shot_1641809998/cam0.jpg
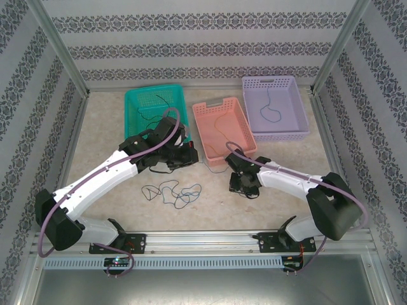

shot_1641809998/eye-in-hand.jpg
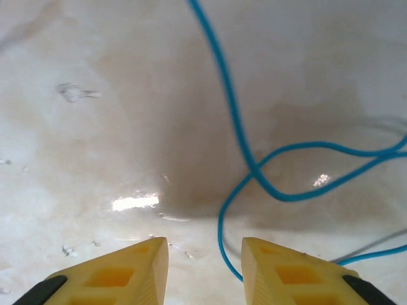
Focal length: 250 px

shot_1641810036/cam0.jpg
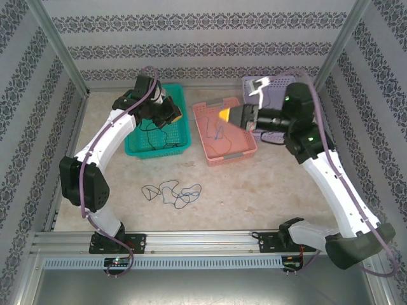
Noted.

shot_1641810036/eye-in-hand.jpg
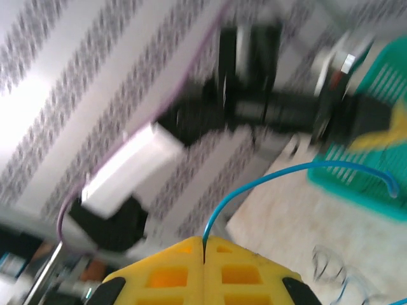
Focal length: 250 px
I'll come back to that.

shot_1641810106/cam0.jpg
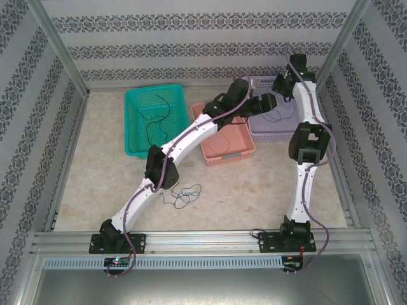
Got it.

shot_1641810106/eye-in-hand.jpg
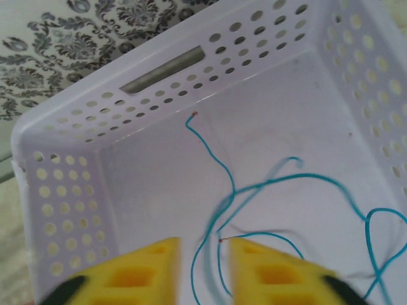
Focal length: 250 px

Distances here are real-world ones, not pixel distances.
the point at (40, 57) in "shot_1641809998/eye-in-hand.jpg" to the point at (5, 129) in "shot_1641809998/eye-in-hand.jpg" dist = 3.6 centimetres
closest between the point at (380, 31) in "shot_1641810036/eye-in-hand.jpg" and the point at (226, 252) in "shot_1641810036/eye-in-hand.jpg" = the point at (226, 252) in "shot_1641810036/eye-in-hand.jpg"
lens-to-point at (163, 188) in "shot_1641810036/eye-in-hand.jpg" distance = 80.3 centimetres
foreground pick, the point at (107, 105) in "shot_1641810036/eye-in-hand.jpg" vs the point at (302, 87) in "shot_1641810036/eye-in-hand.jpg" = the point at (107, 105) in "shot_1641810036/eye-in-hand.jpg"
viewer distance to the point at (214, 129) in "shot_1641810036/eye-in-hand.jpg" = 29.4 centimetres
